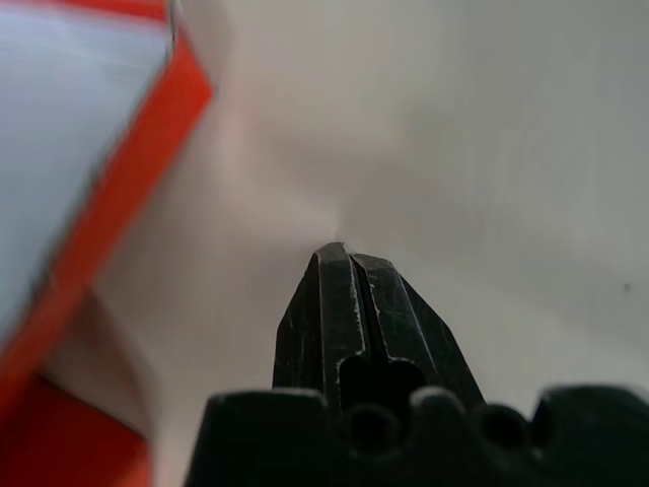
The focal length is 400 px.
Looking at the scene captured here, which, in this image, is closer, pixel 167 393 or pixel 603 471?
pixel 603 471

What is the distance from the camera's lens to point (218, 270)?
105 mm

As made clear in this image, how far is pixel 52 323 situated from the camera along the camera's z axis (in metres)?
0.10

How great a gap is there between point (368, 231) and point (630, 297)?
0.07 metres

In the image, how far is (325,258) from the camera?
0.320 ft

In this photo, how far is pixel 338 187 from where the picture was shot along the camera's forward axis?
0.358 ft

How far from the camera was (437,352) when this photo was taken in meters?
0.06

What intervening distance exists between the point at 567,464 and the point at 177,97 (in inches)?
3.80

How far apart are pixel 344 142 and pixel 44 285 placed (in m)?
0.08

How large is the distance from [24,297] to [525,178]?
0.422ft

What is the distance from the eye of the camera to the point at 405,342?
65mm

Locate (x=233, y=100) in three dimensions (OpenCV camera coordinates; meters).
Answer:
(-0.023, -0.038, 0.107)

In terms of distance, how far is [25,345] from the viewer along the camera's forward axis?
0.10 metres

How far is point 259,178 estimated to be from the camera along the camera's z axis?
104 millimetres

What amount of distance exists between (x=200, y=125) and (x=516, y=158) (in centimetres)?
8.1

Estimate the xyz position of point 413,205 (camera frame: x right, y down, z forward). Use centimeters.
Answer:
(2.5, -1.0, 10.7)

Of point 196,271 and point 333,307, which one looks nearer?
point 333,307

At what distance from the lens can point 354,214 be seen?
110 mm

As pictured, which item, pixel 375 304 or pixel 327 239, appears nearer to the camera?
pixel 375 304

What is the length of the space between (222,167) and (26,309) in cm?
6.0

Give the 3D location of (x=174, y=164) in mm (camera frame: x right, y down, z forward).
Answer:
(-37, -20, 103)

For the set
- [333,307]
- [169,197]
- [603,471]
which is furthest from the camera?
[169,197]

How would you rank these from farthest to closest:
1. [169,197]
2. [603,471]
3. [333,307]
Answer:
[169,197] → [333,307] → [603,471]
